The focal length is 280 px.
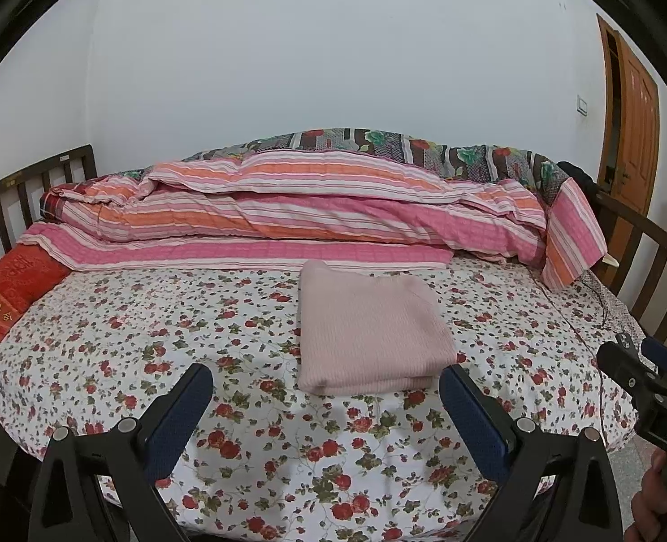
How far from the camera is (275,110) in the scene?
738mm

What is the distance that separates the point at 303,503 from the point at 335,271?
1.227ft

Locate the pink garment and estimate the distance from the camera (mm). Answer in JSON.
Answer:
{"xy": [366, 331], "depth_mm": 349}

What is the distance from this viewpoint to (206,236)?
0.654 meters

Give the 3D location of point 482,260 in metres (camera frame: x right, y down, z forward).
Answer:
(0.407, -0.033, 0.679)

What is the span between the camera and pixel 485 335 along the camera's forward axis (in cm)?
40.2

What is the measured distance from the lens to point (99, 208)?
556mm

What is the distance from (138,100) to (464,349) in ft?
4.181

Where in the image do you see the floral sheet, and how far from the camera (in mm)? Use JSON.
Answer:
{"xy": [151, 349], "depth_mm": 335}

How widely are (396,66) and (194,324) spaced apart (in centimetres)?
85.3

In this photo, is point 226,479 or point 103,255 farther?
point 103,255

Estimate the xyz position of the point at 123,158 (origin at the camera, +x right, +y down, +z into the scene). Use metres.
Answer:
(-0.855, -0.484, 0.824)

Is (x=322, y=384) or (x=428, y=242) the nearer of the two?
(x=322, y=384)

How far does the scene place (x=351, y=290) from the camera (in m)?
0.439

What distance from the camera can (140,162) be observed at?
0.837m

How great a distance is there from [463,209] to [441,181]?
0.103 m

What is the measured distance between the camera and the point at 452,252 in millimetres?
675

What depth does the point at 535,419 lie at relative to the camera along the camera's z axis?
0.859 feet

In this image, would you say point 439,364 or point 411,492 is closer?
point 411,492
